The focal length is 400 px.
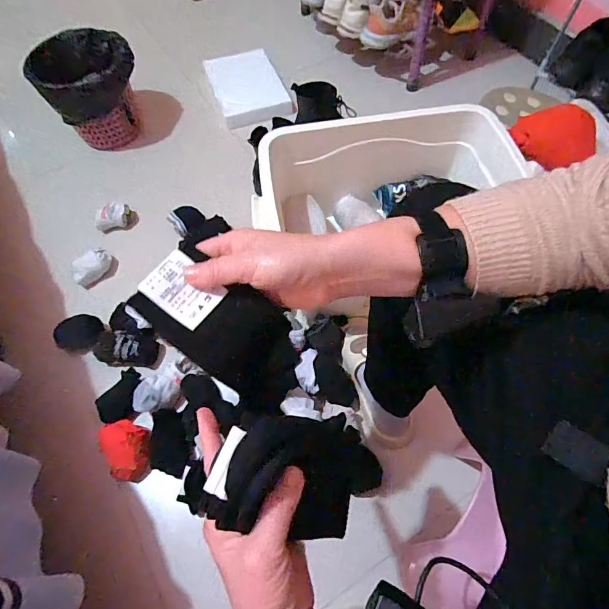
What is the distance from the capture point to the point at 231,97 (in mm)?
1169

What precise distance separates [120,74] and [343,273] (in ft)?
3.474

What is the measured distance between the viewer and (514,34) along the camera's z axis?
1232 mm

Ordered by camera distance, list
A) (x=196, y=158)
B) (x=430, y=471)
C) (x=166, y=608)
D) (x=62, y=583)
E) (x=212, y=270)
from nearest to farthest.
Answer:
(x=212, y=270) → (x=62, y=583) → (x=166, y=608) → (x=430, y=471) → (x=196, y=158)

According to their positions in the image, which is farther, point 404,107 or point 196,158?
point 404,107

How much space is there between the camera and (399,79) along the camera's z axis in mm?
1271

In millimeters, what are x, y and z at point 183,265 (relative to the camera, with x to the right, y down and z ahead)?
(-100, -32, 332)

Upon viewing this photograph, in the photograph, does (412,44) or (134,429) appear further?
(412,44)

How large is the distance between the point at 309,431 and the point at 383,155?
57.7 centimetres

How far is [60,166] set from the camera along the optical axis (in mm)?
992

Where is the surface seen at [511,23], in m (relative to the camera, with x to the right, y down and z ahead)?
(0.622, -0.842, 1.207)

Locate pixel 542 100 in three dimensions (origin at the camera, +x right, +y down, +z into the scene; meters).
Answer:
(0.527, -0.453, 0.893)

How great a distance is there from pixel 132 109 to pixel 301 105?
1.583 feet

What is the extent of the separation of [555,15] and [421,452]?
1329 millimetres

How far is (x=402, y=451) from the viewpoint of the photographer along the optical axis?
0.729 m

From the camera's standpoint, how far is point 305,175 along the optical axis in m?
0.856

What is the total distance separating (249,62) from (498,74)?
0.797 m

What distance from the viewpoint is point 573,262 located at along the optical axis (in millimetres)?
310

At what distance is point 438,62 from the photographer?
1.250 m

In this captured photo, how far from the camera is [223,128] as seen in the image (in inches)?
46.13

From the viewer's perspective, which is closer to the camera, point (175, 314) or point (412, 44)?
point (175, 314)

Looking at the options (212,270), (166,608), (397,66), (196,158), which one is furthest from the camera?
(397,66)

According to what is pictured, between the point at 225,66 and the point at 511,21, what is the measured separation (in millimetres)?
866
